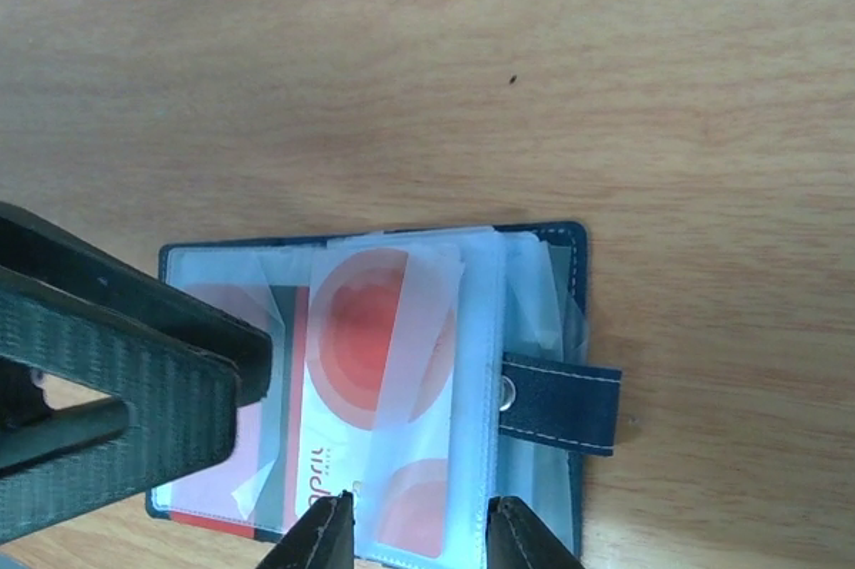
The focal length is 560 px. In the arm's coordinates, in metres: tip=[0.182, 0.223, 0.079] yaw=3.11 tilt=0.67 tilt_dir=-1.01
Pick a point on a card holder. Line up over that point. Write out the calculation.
Card holder: pixel (525, 449)
Spot straight below the gripper: (505, 476)
Error right in the picture ≈ 0.005 m
Error up in the picture ≈ 0.007 m
Picture right, in the arm's axes = (cos(yaw), sin(yaw)) = (cos(3.11), sin(3.11)) = (-1.000, 0.032)
Picture up, in the arm's axes = (-sin(yaw), cos(yaw)) = (-0.032, -1.000)
Move = error right * picture right + error up * picture up = 0.005 * (-1.000, 0.032) + 0.007 * (-0.032, -1.000) = (-0.005, -0.007) m
Target = tip + move = (0.182, 0.223) + (-0.005, -0.007) = (0.177, 0.216) m
Length of the move = sqrt((-0.005)^2 + (-0.007)^2) = 0.009 m
Lined up to begin with (within 0.02 m)? 0.009 < 0.02, so yes
